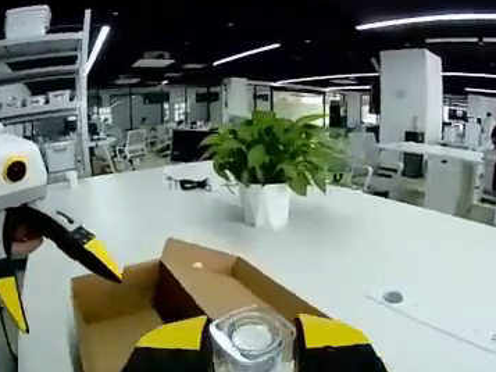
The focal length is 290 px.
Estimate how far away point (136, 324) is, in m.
0.41
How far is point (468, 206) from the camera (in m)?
2.66
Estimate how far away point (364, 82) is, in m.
5.43
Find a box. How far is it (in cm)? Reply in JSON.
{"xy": [197, 279], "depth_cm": 43.9}
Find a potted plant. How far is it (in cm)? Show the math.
Position in the image: (268, 153)
Edges: (252, 116), (301, 195)
Apparent size = √((301 - 252)² + (195 - 116)²) = 93 px
Physical size ≈ 24.4 cm
Depth = focal length · physical size / apparent size = 290 · 24.4 / 93 = 76.1 cm
